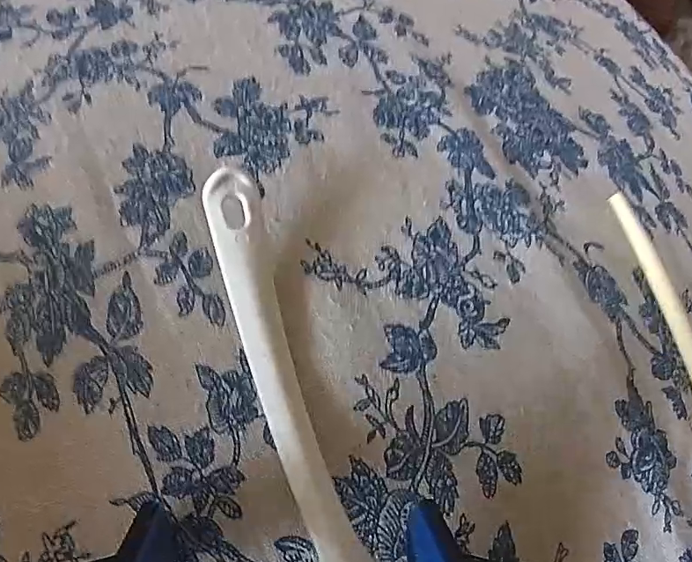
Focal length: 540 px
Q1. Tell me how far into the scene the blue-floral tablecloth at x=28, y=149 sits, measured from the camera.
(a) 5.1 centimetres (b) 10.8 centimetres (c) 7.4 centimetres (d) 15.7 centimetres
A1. d

